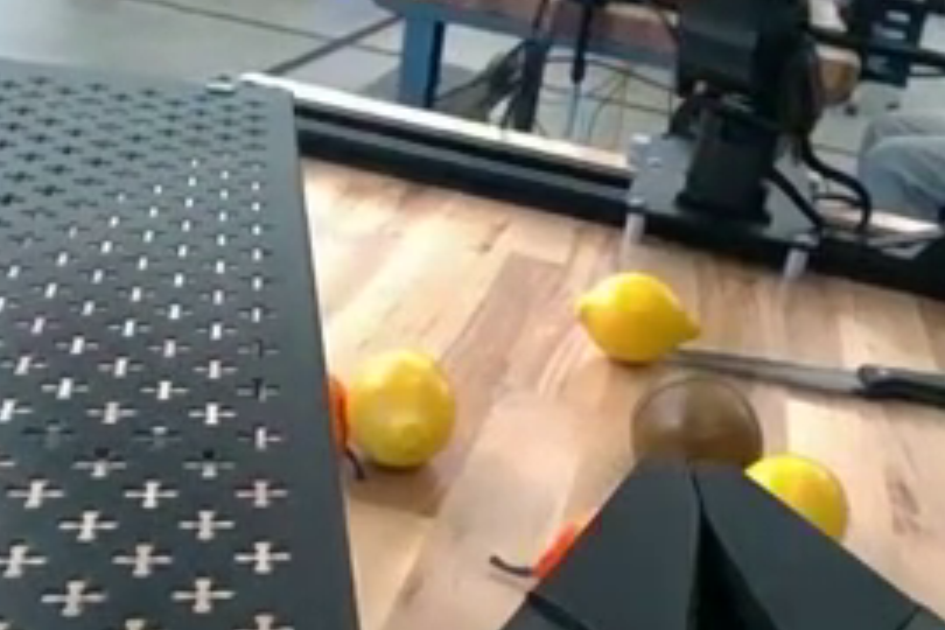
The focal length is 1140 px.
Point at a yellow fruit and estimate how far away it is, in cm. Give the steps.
Pixel: (638, 323)
Edge pixels: (608, 277), (660, 356)
Size in the image = sqrt((660 - 608)^2 + (356 - 277)^2) = 95 px
Real size: about 4.7 cm
Depth = focal length * real size / size in the image = 1140 * 4.7 / 95 = 56.4 cm
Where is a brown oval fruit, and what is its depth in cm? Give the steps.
Pixel: (694, 425)
Edge pixels: (636, 414), (761, 427)
Size in the image = sqrt((761 - 636)^2 + (427 - 414)^2) = 126 px
Real size: about 4.9 cm
Depth = focal length * real size / size in the image = 1140 * 4.9 / 126 = 44.3 cm
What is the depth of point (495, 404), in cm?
50.9
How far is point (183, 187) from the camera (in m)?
0.293
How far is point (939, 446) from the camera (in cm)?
55.1
